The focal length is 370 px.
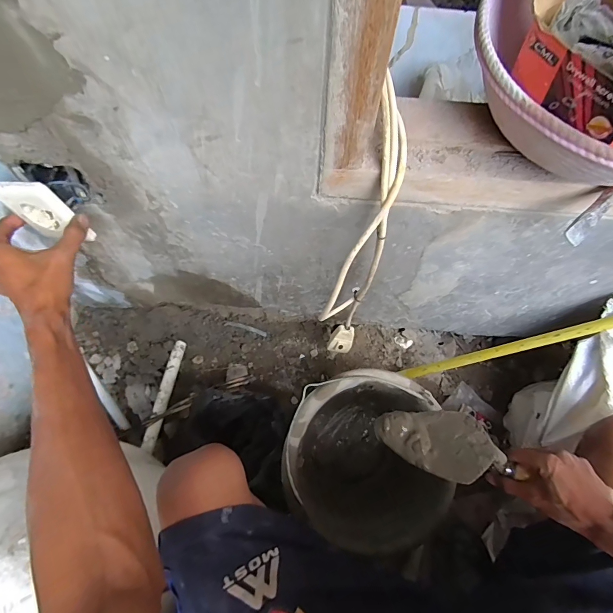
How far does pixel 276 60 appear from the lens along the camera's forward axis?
0.868 feet

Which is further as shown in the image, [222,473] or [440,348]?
[440,348]

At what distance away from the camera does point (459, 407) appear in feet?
2.48

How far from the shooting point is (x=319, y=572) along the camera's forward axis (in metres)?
0.38

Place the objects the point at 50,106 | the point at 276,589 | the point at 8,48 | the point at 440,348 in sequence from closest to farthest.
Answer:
1. the point at 8,48
2. the point at 50,106
3. the point at 276,589
4. the point at 440,348

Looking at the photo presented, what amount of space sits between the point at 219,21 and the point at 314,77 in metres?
0.07

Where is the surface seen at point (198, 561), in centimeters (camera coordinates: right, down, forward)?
(-10.2, 24.2, 35.1)

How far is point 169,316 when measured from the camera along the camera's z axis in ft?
2.27

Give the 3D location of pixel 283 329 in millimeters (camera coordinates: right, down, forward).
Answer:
(-46, 47, 749)

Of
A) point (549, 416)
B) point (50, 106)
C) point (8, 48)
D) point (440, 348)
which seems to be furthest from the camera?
point (440, 348)

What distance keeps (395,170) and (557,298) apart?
1.323ft

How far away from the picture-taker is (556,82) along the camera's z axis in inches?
11.97

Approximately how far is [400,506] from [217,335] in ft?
1.55

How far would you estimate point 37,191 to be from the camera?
0.36 meters

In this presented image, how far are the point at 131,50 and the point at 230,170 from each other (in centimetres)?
12.2

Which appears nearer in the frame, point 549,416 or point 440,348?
point 549,416

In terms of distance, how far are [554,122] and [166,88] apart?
29.7 centimetres

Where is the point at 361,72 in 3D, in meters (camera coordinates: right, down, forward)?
(0.040, -0.171, 0.266)

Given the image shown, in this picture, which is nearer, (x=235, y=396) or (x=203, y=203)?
(x=203, y=203)

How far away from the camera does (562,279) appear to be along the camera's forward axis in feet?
1.71

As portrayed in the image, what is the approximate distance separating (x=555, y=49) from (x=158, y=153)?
35.3cm

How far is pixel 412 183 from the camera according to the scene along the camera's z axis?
36.5 cm

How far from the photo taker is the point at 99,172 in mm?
384
